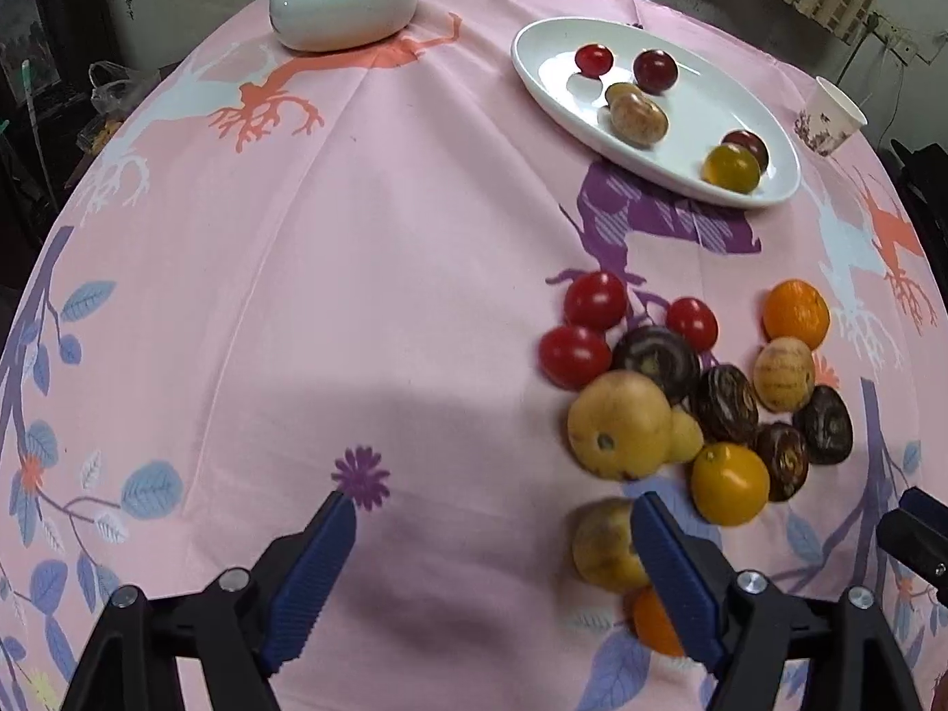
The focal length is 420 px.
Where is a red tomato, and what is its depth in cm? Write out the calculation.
Pixel: (573, 354)
Edges: (546, 374), (599, 334)
Size in pixels = √((599 - 546)² + (374 - 334)²) = 66 px
Physical size ≈ 2.9 cm
Distance = focal length × physical size / size in pixels = 420 × 2.9 / 66 = 18.5 cm
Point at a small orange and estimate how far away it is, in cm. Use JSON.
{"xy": [794, 311], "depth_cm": 19.8}
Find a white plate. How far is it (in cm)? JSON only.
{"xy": [706, 103], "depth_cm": 29.7}
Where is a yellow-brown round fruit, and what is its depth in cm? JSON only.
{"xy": [619, 422], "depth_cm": 15.5}
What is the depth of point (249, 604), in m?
0.066
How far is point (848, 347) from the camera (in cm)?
23.3
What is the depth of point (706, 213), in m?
0.246
